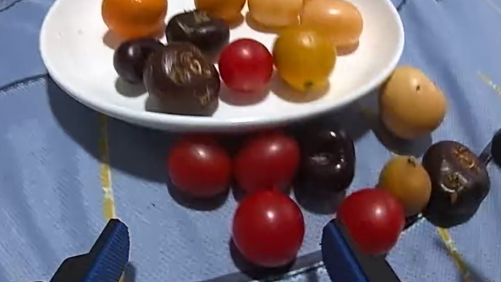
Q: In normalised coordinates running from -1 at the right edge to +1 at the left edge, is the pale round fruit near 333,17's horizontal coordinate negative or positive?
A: Negative
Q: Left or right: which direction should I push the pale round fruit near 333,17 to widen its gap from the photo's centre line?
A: Right
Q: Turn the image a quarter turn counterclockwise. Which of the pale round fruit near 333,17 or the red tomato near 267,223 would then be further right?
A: The red tomato
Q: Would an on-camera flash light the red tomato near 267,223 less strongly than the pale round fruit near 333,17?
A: No
